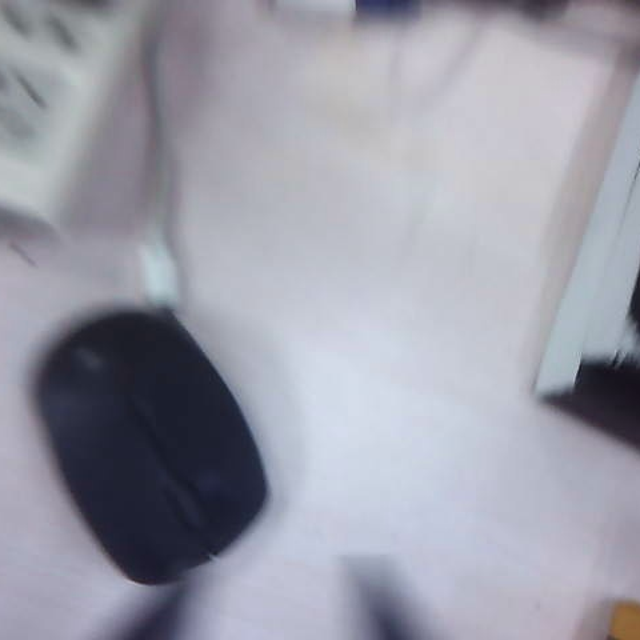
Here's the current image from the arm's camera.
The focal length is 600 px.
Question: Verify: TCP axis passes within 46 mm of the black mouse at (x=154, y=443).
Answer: no

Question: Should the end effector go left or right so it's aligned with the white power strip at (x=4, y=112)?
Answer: For the white power strip at (x=4, y=112), it's left.

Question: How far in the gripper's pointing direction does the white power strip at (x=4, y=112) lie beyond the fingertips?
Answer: Around 14.7 cm to go.

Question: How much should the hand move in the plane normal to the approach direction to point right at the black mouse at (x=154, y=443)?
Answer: Go 5.2 cm left and 5.3 cm down.

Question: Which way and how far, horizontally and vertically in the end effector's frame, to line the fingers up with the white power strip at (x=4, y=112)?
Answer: It's 10.4 cm left and 4.2 cm up.

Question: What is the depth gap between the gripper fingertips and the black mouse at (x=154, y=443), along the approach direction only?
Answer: I'd say 9.1 cm.

